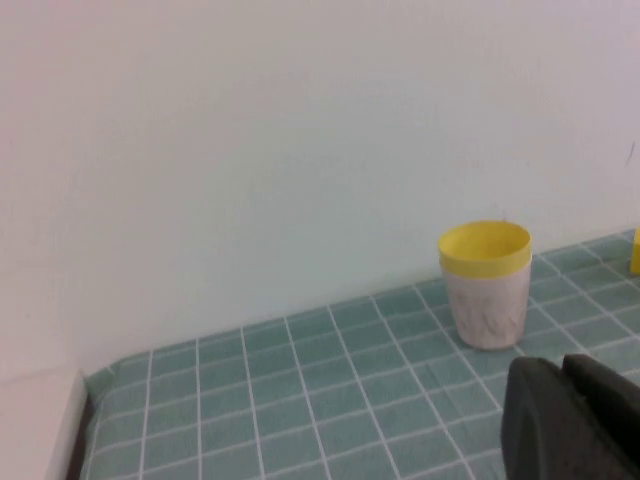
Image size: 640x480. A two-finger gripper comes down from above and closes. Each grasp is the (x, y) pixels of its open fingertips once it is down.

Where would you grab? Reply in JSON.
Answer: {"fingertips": [[435, 270], [538, 265]]}

